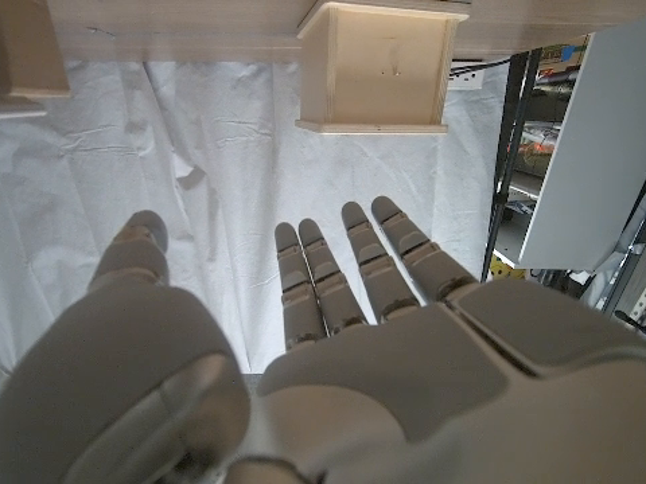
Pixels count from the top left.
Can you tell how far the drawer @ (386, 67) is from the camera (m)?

Close to 0.334 metres.

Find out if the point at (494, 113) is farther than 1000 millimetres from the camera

No

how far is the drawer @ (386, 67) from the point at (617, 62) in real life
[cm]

Just about 155.2 centimetres.

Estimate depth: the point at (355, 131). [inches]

Approximately 12.2 inches.

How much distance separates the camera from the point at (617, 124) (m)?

It's about 1.432 metres away.

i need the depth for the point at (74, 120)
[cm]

It's 68.2 centimetres away.

